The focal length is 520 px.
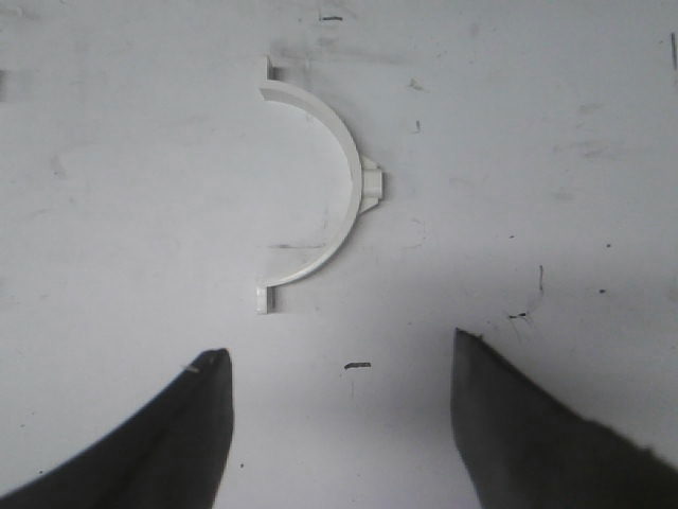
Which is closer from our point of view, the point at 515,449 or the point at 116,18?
the point at 515,449

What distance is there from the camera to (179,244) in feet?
1.05

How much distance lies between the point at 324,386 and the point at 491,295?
11.2cm

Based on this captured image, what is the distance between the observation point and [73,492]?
6.5cm

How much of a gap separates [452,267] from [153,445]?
255 mm

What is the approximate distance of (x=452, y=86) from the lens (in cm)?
32.3

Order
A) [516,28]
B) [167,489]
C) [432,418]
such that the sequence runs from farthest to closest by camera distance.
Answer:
[516,28]
[432,418]
[167,489]

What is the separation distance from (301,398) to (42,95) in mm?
247

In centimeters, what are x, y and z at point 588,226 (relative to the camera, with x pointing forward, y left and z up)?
(31.1, -15.0, 0.9)

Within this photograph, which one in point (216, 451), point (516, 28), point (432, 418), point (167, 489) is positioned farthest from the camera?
point (516, 28)

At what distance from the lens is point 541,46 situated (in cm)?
32.3

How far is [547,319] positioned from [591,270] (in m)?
0.04

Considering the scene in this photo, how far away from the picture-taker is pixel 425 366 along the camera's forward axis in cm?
30.7

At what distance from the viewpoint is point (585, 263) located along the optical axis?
1.014ft

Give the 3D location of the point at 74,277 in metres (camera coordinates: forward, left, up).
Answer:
(0.320, 0.159, -0.021)

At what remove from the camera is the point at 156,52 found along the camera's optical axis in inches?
13.07

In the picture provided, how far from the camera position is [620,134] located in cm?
31.6

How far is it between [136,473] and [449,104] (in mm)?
294

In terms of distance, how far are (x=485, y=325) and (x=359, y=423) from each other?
0.307 feet

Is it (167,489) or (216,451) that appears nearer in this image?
(167,489)

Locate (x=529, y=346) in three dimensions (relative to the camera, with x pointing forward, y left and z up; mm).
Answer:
(306, -113, -61)

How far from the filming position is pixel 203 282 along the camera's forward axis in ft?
1.04

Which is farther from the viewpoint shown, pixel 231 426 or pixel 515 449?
pixel 231 426
